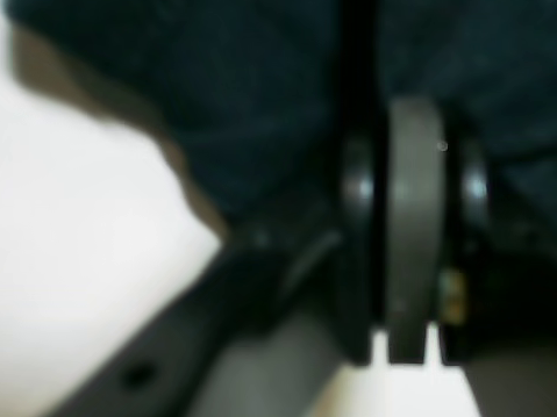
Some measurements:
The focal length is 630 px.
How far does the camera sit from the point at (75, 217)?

13.5 cm

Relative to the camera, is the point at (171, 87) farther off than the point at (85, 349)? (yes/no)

No

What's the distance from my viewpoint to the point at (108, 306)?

14.1 cm

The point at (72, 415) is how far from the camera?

6.5 cm

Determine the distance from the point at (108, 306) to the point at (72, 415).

7.7 cm

